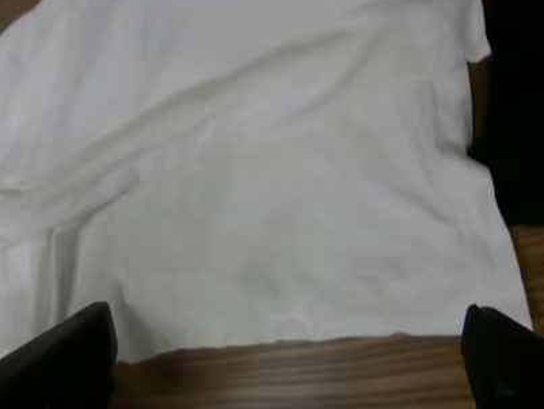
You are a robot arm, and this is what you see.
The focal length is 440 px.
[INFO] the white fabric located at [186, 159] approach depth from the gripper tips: 22 cm
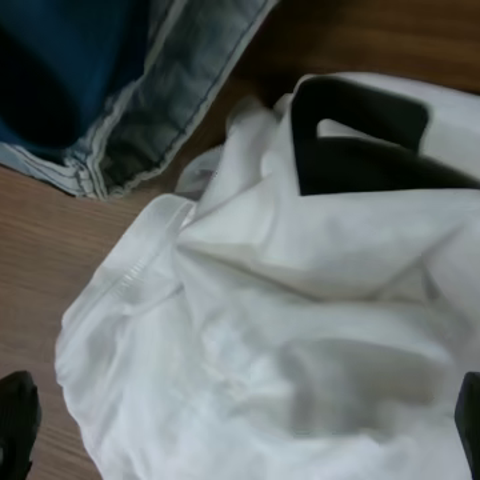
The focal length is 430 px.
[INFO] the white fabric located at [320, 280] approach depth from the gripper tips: 10 cm
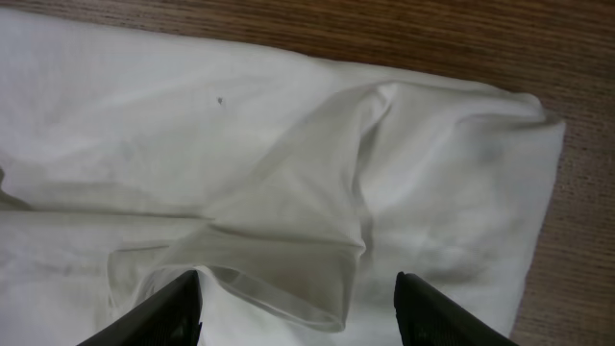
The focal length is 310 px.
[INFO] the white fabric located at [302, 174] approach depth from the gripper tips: 5 cm
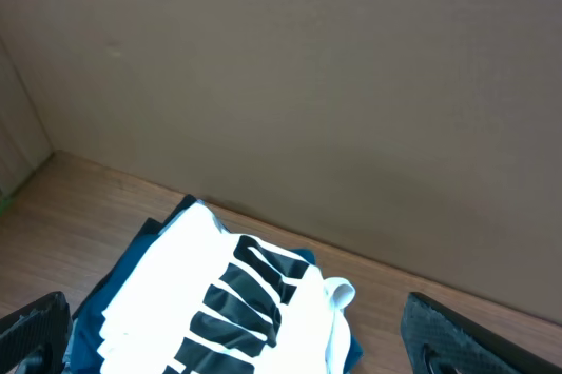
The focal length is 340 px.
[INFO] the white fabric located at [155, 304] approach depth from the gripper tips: 18 cm
